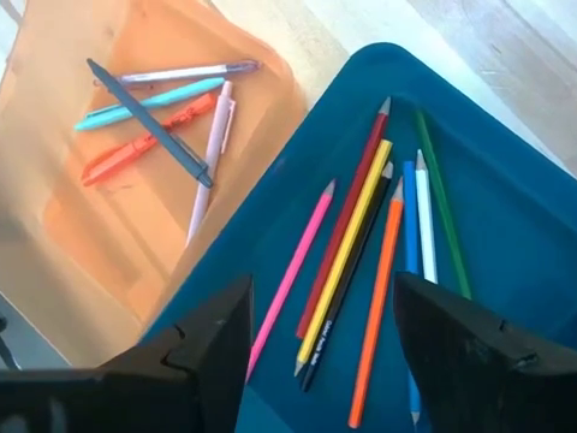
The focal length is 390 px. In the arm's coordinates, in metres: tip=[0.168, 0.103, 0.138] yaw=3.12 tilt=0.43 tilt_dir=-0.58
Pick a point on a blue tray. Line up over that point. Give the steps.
Blue tray: at (569, 270)
Where the gripper would land: (386, 219)
Gap right in the image ≈ 0.102 m
Gap up in the image ≈ -0.025 m
Image right, in the arm's axes = (cos(yaw), sin(yaw)) = (cos(3.12), sin(3.12)) = (-1.000, 0.022)
Image up, in the arm's axes = (-sin(yaw), cos(yaw)) = (-0.022, -1.000)
Move = gap right × image right + gap up × image up = 0.102 × (-1.000, 0.022) + (-0.025) × (-0.022, -1.000) = (-0.101, 0.027) m
New position = tip + move = (0.168, 0.103) + (-0.101, 0.027) = (0.067, 0.130) m
Length of the move = √((-0.101)² + 0.027²) = 0.105 m
Lined up to begin with (within 0.02 m)? 0.105 ≥ 0.02, so no
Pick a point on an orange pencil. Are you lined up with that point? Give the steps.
Orange pencil: at (396, 206)
Where the gripper would land: (386, 219)
Gap right in the image ≈ 0.006 m
Gap up in the image ≈ 0.008 m
Image right, in the arm's axes = (cos(yaw), sin(yaw)) = (cos(3.12), sin(3.12)) = (-1.000, 0.022)
Image up, in the arm's axes = (-sin(yaw), cos(yaw)) = (-0.022, -1.000)
Move = gap right × image right + gap up × image up = 0.006 × (-1.000, 0.022) + 0.008 × (-0.022, -1.000) = (-0.006, -0.008) m
New position = tip + move = (0.168, 0.103) + (-0.006, -0.008) = (0.162, 0.095) m
Length of the move = √((-0.006)² + (-0.008)²) = 0.010 m
Lined up (within 0.02 m)? 0.010 < 0.02, so yes
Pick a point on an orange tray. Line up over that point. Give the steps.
Orange tray: at (72, 245)
Where the gripper would land: (386, 219)
Gap right in the image ≈ -0.276 m
Gap up in the image ≈ -0.040 m
Image right, in the arm's axes = (cos(yaw), sin(yaw)) = (cos(3.12), sin(3.12)) = (-1.000, 0.022)
Image up, in the arm's axes = (-sin(yaw), cos(yaw)) = (-0.022, -1.000)
Move = gap right × image right + gap up × image up = -0.276 × (-1.000, 0.022) + (-0.040) × (-0.022, -1.000) = (0.277, 0.034) m
New position = tip + move = (0.168, 0.103) + (0.277, 0.034) = (0.445, 0.137) m
Length of the move = √(0.277² + 0.034²) = 0.279 m
Lined up to begin with (within 0.02 m)? 0.279 ≥ 0.02, so no
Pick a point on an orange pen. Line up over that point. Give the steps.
Orange pen: at (118, 156)
Where the gripper would land: (386, 219)
Gap right in the image ≈ -0.214 m
Gap up in the image ≈ 0.039 m
Image right, in the arm's axes = (cos(yaw), sin(yaw)) = (cos(3.12), sin(3.12)) = (-1.000, 0.022)
Image up, in the arm's axes = (-sin(yaw), cos(yaw)) = (-0.022, -1.000)
Move = gap right × image right + gap up × image up = -0.214 × (-1.000, 0.022) + 0.039 × (-0.022, -1.000) = (0.213, -0.044) m
New position = tip + move = (0.168, 0.103) + (0.213, -0.044) = (0.381, 0.059) m
Length of the move = √(0.213² + (-0.044)²) = 0.217 m
Lined up to begin with (within 0.02 m)? 0.217 ≥ 0.02, so no
